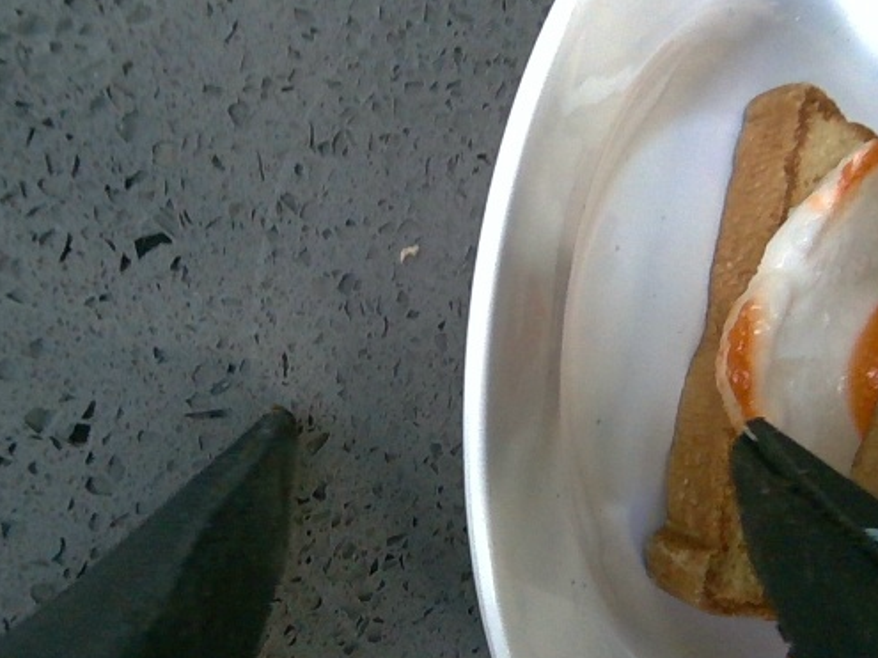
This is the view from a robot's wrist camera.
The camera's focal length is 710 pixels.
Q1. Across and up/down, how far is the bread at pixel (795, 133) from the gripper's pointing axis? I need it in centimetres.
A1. Right by 6.6 centimetres; up by 2.3 centimetres.

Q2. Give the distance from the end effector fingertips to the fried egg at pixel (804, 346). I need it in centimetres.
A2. ~7.0 centimetres.

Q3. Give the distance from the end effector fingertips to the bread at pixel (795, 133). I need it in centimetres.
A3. ~9.8 centimetres.

